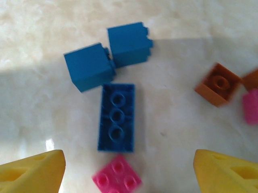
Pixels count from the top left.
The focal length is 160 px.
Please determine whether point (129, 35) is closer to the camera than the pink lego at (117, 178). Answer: Nope.
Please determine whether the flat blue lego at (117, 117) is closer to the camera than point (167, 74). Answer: Yep.
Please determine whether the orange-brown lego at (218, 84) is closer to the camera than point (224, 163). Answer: Nope.
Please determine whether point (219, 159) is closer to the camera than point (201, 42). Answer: Yep.
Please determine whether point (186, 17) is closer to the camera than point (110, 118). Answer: Nope.
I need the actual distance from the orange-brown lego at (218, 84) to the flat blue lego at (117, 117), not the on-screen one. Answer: 10.9 cm.
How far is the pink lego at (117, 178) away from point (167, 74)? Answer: 12.0 cm.
